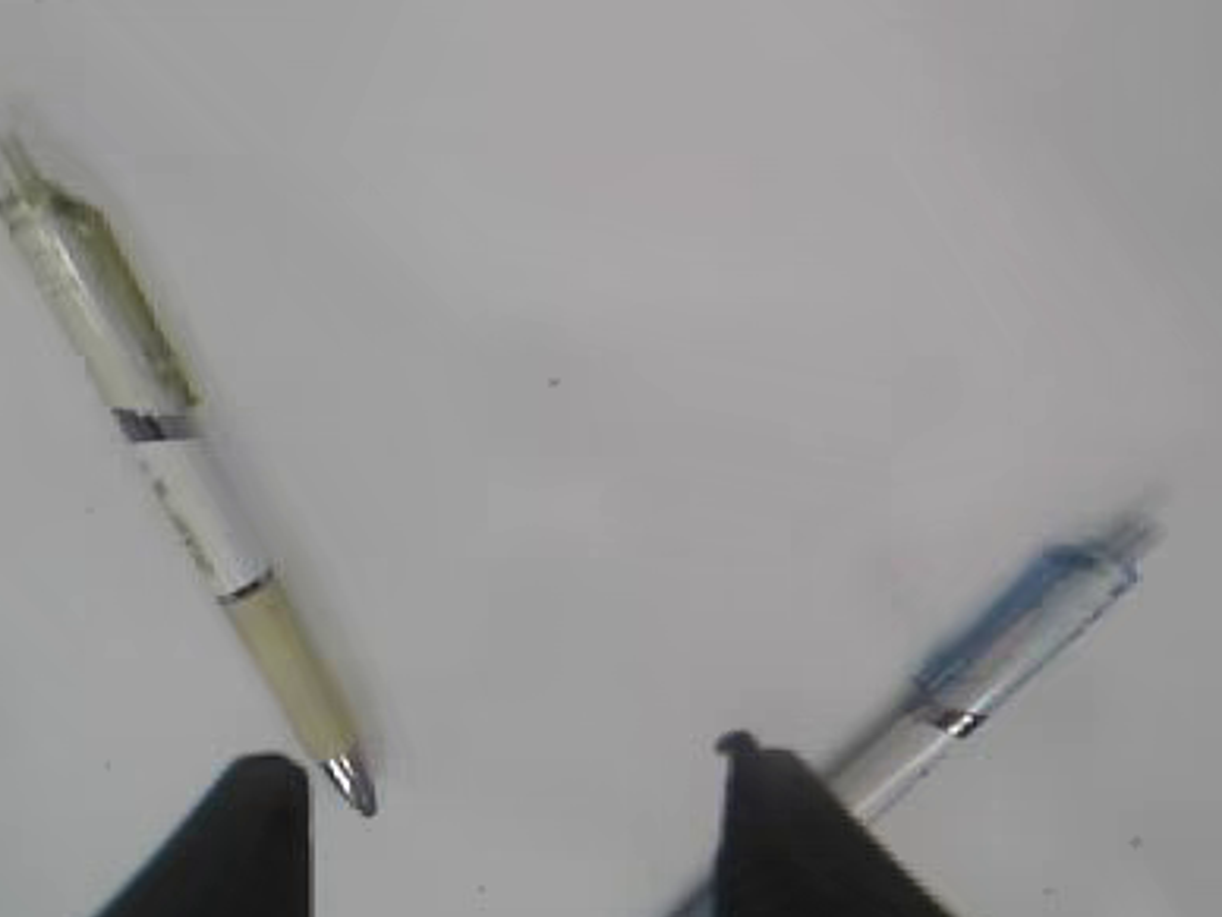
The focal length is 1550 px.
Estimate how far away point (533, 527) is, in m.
0.311
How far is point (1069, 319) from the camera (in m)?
0.319
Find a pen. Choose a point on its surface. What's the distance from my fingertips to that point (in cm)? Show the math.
Where the fingertips would meet: at (519, 864), depth ≈ 12.0 cm
Pen: at (80, 263), depth ≈ 28.2 cm
Ahead = object depth - fingertip depth = 28.2 - 12.0 = 16.2 cm
Right of the fingertips ≈ -7.7 cm
Down from the fingertips ≈ -6.7 cm
Distance = √(ahead² + right² + down²) = √(16.2² + (-7.7)² + (-6.7)²) = 19.1 cm
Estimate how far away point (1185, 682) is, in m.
0.339
